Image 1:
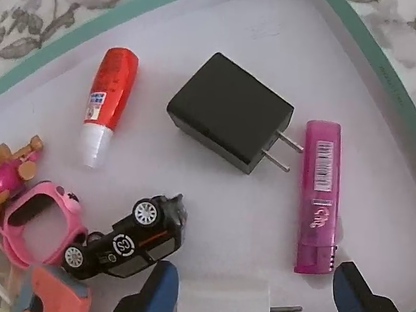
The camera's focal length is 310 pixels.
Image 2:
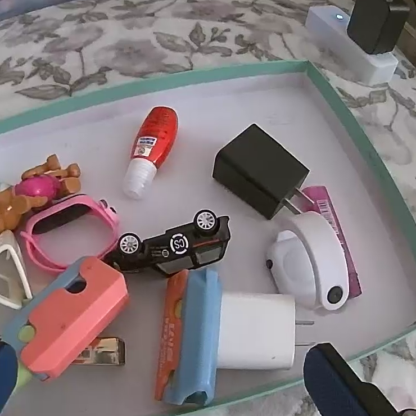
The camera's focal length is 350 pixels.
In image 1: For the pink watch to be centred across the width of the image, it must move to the right.
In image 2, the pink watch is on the left.
